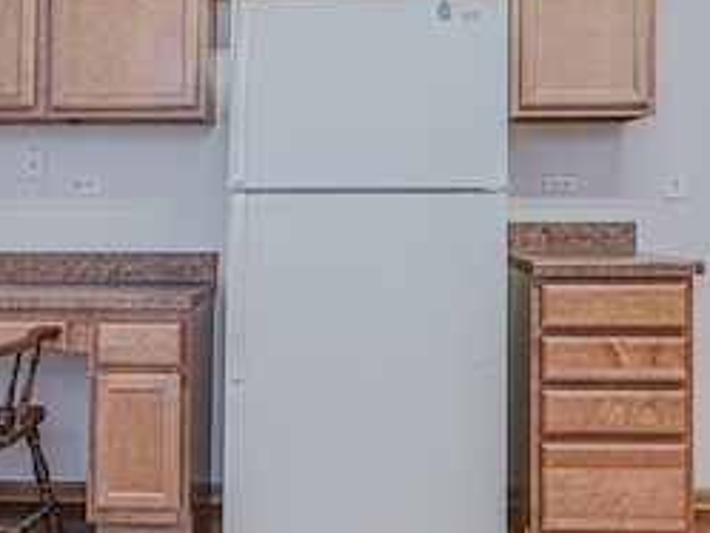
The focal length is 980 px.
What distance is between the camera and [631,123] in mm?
3418

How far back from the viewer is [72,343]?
291 cm

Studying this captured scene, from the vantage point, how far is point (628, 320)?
2.81m

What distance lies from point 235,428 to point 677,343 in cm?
127

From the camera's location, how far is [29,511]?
11.1 ft

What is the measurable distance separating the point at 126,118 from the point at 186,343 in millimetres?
797

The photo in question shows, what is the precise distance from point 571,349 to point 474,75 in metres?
0.82

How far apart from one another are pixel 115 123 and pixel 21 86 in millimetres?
344

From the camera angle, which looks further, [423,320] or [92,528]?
[92,528]

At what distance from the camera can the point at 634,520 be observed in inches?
112

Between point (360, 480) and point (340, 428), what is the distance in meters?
0.15

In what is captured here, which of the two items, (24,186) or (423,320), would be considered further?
(24,186)

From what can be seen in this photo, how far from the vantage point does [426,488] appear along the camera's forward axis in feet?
8.91

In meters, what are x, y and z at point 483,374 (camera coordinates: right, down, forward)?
(0.35, 0.29, 2.70)

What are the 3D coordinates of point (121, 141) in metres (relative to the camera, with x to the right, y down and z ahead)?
(-0.84, -0.45, 3.44)

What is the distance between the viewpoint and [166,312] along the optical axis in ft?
9.49

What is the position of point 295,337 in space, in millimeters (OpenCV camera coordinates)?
(-168, 193, 2707)

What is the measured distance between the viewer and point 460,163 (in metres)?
2.65

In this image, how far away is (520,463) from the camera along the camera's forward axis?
3093mm

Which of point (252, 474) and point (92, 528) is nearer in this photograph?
point (252, 474)

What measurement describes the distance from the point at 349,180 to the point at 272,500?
2.97ft
